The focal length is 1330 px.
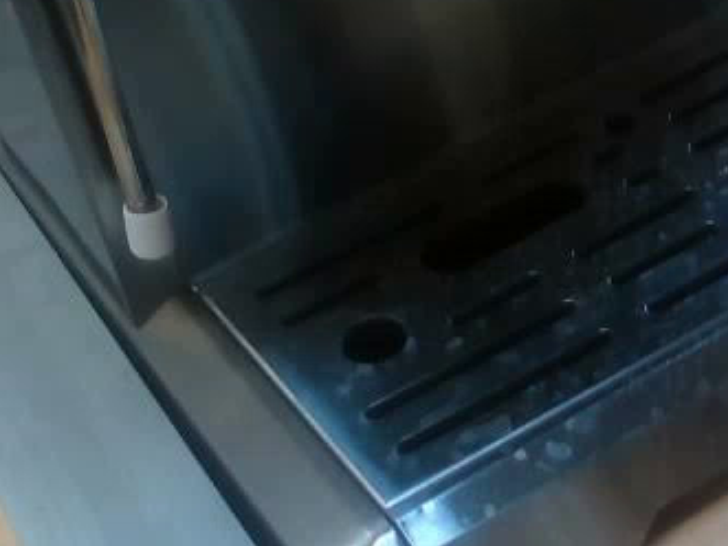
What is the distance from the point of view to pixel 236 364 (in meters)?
0.370

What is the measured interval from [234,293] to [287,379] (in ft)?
0.143

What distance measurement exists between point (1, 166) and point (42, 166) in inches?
2.13

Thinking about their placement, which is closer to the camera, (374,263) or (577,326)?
(577,326)

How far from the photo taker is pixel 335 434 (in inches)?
13.34

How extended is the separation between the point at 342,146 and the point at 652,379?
12.2 cm

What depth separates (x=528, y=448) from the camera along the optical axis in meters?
0.328

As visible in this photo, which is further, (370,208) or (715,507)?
(370,208)

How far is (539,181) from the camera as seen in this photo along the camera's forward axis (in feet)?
1.333

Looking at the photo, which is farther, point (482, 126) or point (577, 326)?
point (482, 126)

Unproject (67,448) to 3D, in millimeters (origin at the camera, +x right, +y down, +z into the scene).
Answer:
(-81, 48, 360)

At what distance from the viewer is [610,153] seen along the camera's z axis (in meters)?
0.410

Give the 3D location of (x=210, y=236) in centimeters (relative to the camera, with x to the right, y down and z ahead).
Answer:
(-4.5, -1.1, 39.4)

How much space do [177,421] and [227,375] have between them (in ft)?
0.066

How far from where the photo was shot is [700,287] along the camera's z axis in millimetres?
360

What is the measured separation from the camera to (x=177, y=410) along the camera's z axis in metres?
0.368

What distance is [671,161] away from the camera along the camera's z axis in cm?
40.1

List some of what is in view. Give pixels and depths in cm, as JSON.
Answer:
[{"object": "espresso machine", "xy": [489, 27], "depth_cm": 41.0}, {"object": "grey metal bar", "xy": [29, 401], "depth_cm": 37.6}]
